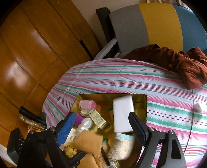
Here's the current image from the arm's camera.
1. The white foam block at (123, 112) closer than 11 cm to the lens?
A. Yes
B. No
B
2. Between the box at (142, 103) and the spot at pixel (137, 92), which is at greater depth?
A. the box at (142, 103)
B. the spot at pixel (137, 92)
B
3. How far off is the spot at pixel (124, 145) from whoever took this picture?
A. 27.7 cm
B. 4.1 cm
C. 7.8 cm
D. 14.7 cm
D
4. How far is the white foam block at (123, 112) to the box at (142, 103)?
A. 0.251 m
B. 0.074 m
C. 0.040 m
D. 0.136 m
B
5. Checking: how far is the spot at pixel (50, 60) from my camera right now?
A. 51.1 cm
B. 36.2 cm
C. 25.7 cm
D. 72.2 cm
D
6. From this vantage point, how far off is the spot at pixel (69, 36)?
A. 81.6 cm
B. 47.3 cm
A
